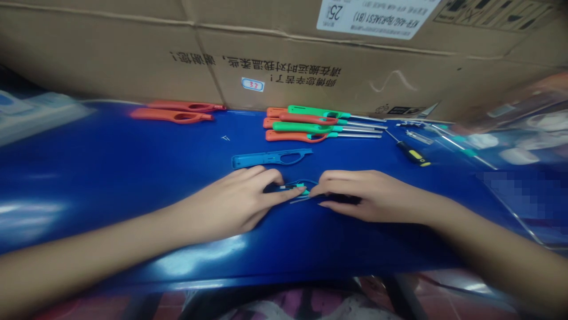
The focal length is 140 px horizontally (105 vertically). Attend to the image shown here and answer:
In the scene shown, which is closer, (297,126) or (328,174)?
(328,174)

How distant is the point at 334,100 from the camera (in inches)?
13.07

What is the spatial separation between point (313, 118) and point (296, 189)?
0.665 feet

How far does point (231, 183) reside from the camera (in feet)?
0.57

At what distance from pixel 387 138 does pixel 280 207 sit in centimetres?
32.7

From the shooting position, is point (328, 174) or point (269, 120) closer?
point (328, 174)

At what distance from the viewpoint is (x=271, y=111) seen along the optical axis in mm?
331

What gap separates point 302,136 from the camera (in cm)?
29.2

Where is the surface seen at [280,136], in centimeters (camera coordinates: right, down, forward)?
(-1.7, -6.3, 28.8)

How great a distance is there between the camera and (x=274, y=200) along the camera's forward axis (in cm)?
17.4

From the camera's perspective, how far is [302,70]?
25.7cm

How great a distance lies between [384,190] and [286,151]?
6.90 inches

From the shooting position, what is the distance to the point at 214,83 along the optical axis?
0.28 meters

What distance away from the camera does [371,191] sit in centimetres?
16.4

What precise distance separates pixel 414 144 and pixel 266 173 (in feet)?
1.76

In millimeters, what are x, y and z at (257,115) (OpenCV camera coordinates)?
(-73, -138, 334)

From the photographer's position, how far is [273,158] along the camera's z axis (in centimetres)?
26.5

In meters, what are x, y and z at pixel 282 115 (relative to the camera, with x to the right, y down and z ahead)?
(-0.012, -0.119, 0.289)

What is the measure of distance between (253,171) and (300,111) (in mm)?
222

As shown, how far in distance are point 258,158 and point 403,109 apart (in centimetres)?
40.4
